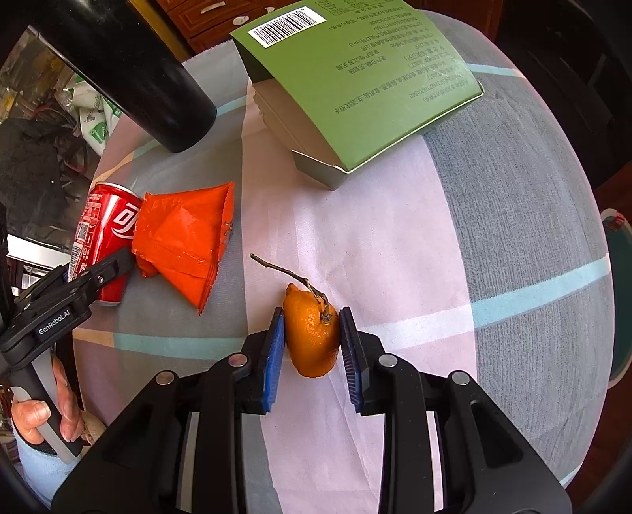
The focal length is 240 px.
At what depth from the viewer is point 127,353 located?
0.520 ft

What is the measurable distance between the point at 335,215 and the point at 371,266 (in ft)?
0.121

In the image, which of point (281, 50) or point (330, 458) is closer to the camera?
point (281, 50)

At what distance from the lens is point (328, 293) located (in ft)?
0.440

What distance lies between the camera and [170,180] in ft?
0.606

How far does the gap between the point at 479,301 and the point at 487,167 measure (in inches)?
3.53

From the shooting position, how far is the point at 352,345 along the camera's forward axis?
0.090 metres

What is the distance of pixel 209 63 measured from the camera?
22.4 centimetres

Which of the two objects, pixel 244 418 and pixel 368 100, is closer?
pixel 368 100

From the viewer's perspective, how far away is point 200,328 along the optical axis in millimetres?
147

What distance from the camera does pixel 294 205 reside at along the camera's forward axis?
0.150m

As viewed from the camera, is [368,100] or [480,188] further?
[480,188]

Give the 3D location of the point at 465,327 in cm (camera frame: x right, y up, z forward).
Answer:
(8.5, -4.0, 11.2)

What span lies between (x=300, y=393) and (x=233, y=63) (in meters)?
0.330

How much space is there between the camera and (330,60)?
3.09 inches

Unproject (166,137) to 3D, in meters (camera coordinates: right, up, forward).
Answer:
(-0.131, 0.106, 0.171)

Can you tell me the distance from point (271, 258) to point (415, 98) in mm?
117
